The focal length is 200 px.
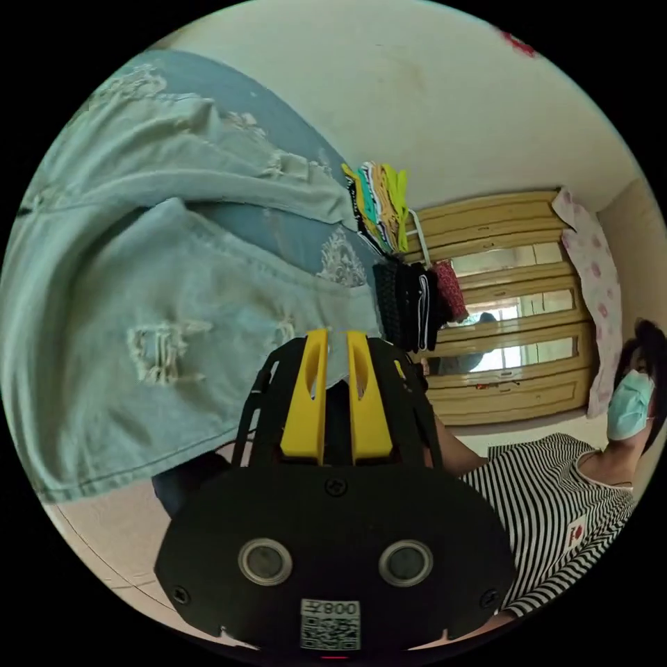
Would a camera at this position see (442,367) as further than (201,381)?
Yes

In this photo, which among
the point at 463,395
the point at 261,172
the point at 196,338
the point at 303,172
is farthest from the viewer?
the point at 463,395

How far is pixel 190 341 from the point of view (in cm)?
33.0

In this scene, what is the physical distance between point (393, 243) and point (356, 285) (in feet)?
1.994

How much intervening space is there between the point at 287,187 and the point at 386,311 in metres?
0.974

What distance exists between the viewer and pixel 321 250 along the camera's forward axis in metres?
0.788

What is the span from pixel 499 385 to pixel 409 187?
268.4 cm

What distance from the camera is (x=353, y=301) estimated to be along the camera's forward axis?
99.2cm

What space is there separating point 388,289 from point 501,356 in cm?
200.9

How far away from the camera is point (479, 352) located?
213.5 cm

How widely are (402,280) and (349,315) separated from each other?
59.9 centimetres

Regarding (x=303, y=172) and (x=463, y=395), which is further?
(x=463, y=395)

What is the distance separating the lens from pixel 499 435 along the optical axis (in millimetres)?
1904

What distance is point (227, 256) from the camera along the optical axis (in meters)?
0.409

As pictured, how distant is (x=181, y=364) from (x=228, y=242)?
0.307 metres

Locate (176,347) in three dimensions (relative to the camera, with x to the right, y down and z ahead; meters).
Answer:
(-0.305, 0.014, 0.301)

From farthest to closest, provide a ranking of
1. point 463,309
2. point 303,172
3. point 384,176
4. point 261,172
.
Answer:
point 463,309
point 384,176
point 303,172
point 261,172

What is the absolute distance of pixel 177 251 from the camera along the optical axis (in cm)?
29.2

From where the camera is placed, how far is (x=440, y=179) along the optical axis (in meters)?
1.492

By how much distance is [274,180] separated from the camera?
558 millimetres

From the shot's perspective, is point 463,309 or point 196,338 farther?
point 463,309

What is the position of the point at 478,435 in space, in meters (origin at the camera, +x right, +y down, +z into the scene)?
(1.970, 1.316, 2.082)

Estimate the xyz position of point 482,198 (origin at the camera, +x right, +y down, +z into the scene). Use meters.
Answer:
(1.818, -1.746, 1.618)
